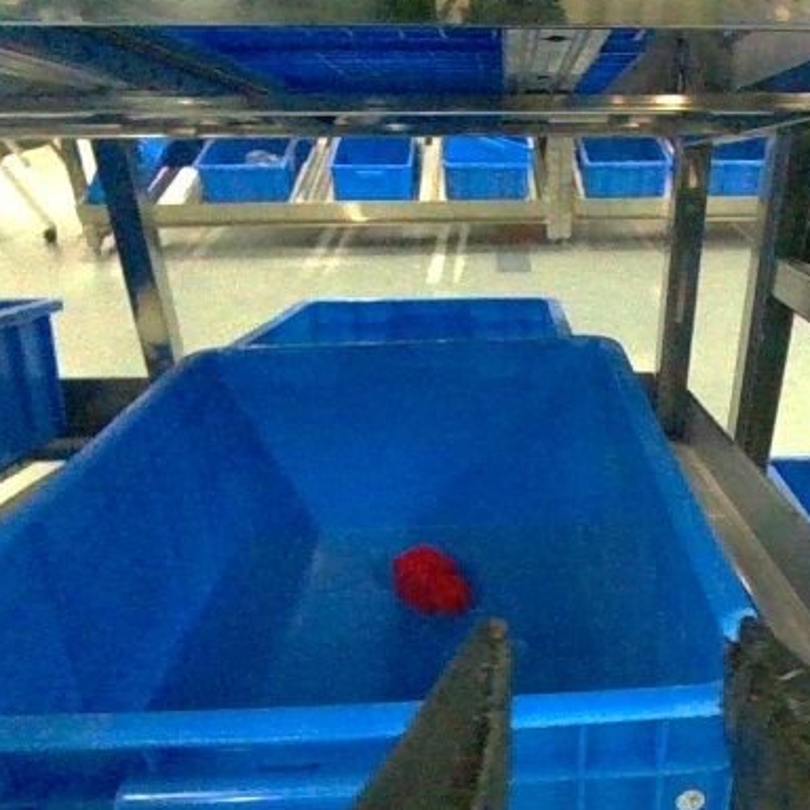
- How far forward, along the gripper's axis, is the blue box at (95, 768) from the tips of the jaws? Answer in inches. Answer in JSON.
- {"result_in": 4.4}
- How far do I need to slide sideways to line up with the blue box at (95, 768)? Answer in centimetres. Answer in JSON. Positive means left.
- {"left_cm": 15.2}
